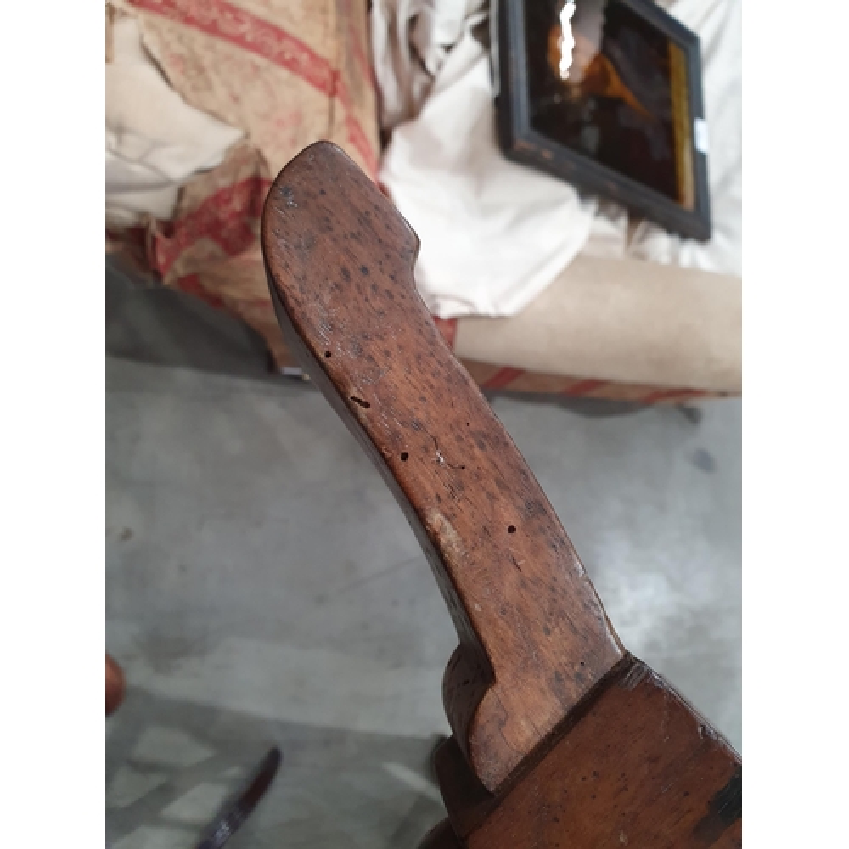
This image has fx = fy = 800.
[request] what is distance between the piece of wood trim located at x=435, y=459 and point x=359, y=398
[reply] 39 mm
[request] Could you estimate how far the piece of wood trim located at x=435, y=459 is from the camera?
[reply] 318 mm
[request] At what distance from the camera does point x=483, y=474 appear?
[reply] 325 mm
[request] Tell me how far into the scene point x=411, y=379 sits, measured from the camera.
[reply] 320 mm
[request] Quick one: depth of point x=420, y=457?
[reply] 316 mm
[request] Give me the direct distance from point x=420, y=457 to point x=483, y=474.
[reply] 28 mm
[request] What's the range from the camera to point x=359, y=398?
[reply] 311 mm
